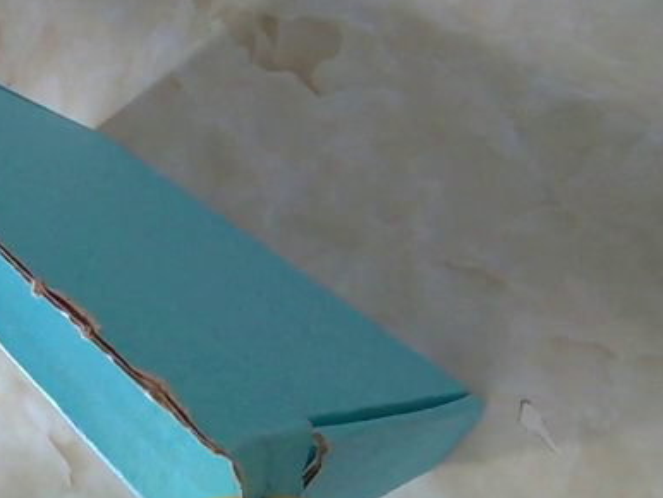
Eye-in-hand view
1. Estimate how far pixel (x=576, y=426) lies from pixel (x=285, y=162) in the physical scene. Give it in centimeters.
13.4
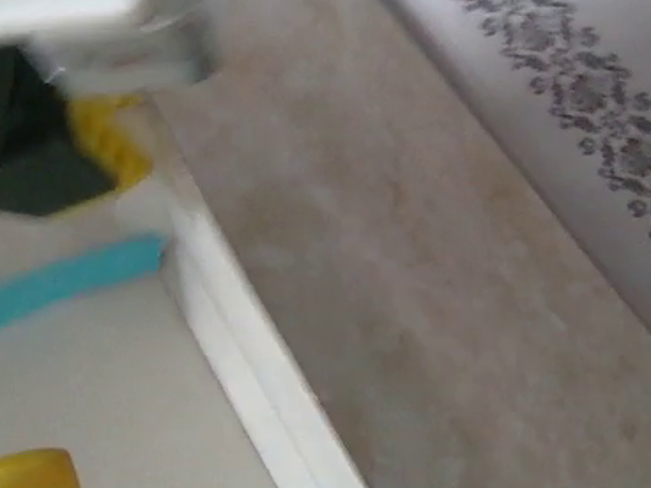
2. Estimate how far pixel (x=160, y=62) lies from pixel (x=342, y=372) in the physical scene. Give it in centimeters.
24.8
